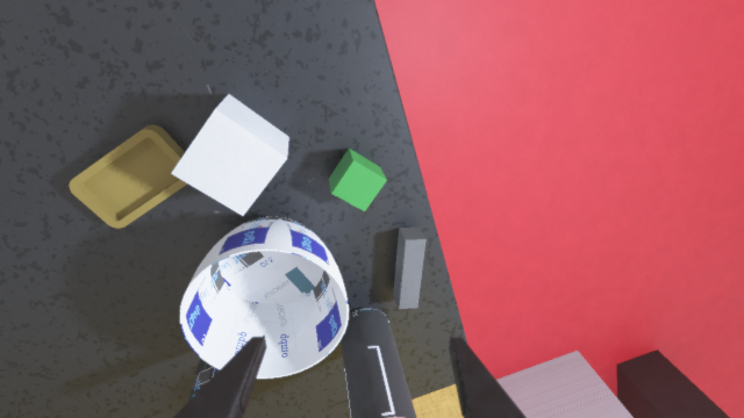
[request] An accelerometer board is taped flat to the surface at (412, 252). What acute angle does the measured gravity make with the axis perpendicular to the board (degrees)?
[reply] around 0°
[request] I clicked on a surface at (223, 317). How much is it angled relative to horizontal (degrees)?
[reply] around 78°
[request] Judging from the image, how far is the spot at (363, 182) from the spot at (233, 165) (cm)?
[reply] around 9.9 centimetres
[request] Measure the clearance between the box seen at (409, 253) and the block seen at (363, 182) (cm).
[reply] around 5.1 centimetres
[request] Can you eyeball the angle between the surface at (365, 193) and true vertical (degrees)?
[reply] around 90°
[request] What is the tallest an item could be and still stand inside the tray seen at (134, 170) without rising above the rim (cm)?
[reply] around 0.8 centimetres
